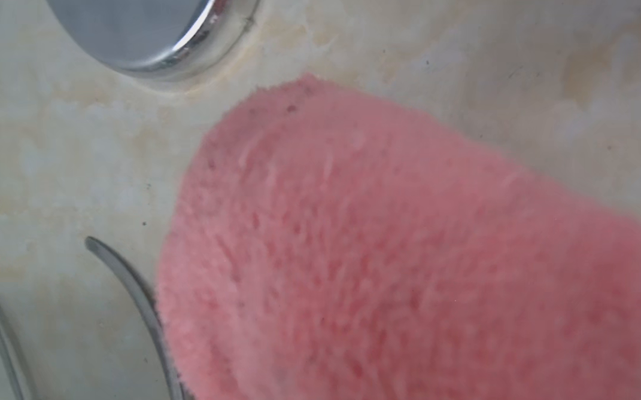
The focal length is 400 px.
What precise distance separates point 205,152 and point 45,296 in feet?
1.158

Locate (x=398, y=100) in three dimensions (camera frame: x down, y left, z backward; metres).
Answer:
(-0.041, -0.036, -0.177)

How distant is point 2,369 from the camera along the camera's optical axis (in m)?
0.419

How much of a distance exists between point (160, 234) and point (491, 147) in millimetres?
209

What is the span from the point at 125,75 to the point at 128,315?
155 mm

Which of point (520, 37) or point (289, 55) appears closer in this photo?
point (520, 37)

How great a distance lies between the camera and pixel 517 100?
0.152 metres

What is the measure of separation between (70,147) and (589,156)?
313 millimetres

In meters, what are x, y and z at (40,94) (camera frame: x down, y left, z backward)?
(-0.066, 0.187, -0.305)

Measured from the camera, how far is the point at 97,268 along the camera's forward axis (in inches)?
12.33

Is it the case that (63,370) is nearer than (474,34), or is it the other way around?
(474,34)

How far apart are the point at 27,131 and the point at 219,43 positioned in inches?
7.90

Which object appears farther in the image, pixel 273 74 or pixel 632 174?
pixel 273 74

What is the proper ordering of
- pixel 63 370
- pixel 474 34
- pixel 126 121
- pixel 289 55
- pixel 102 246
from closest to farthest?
pixel 474 34
pixel 289 55
pixel 126 121
pixel 102 246
pixel 63 370

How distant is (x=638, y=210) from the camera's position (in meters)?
0.137

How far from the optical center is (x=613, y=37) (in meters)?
0.131

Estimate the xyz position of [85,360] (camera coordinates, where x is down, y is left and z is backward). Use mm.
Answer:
(120, 183, -345)

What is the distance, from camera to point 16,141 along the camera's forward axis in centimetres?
33.0

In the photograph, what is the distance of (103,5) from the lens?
0.225 metres

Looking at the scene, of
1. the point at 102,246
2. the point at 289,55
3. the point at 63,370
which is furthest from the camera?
the point at 63,370

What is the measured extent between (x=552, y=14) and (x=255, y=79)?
13.8 centimetres

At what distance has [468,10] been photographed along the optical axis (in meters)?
0.155

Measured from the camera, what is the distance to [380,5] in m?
0.173
